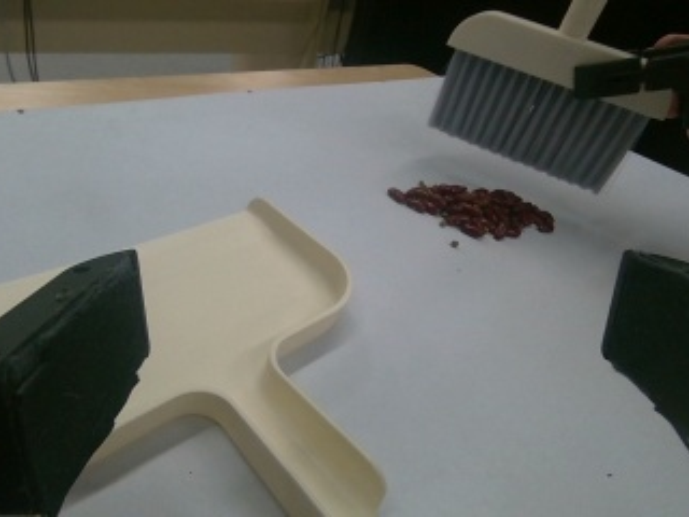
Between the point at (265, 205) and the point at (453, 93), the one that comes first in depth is the point at (265, 205).
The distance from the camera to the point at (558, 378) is 0.243 m.
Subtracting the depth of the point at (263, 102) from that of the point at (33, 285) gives -0.243 m.
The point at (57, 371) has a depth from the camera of 0.063 m.
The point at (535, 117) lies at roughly 0.364 m from the camera.
